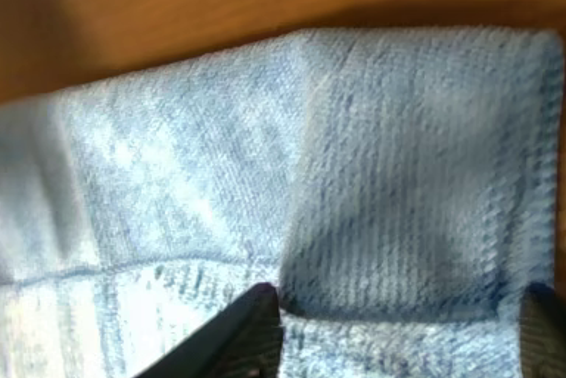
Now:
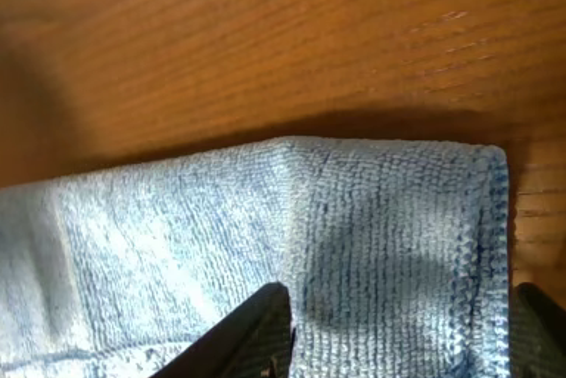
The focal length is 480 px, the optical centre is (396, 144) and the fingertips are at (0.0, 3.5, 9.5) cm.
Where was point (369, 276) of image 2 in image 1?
[396, 180]
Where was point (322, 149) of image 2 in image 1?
[347, 37]
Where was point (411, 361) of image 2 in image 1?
[440, 275]
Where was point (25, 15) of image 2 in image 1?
out of view
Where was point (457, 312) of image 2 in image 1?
[493, 225]
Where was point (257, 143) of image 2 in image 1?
[272, 38]
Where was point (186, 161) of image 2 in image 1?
[195, 62]
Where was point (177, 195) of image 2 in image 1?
[186, 99]
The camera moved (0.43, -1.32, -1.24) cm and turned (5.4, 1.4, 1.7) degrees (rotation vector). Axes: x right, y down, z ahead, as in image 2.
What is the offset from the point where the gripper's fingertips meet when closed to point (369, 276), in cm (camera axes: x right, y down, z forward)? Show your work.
Match in image 1: (396, 180)
Lens distortion: small
With the camera's turn undone = (396, 180) rotated by (-5.4, -1.4, -1.7) degrees = (386, 226)
Shift in y = 226 − 276 = -50 px
Pixels from centre = 226 − 144 = 82 px
Depth = (focal length × move down − pixels from centre × move ahead) / shift = (480 × (-1.32) − 82 × (-1.24)) / (-50) = (-633.6 − (-101.68)) / (-50) = -531.92 / (-50) = 10.6 cm
Right of the camera = (x − centre x) × depth / focal length = (369 − 396) × 10.6 / 480 = -0.6 cm
Down from the camera = (y − centre y) × depth / focal length = (276 − 144) × 10.6 / 480 = 2.9 cm
Offset = (right, down, depth) − fingertips = (-0.6, 2.9, 10.6) − (0.0, 3.5, 9.5) = (-0.6, -0.6, 1.1) cm
Between the fingers? maybe
